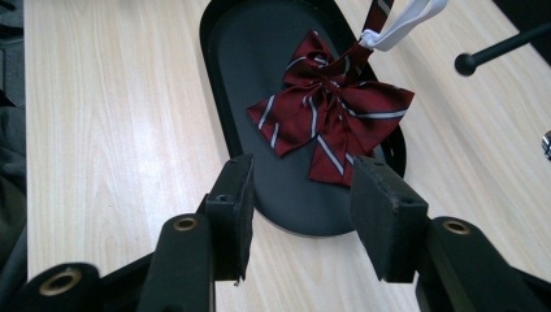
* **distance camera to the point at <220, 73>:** 31.2cm
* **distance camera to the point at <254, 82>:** 30.7cm
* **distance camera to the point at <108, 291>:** 6.1cm
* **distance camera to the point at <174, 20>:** 34.2cm
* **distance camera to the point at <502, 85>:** 30.7cm
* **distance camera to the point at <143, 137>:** 29.0cm
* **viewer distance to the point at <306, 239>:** 25.4cm
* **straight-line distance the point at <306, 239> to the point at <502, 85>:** 27.4cm
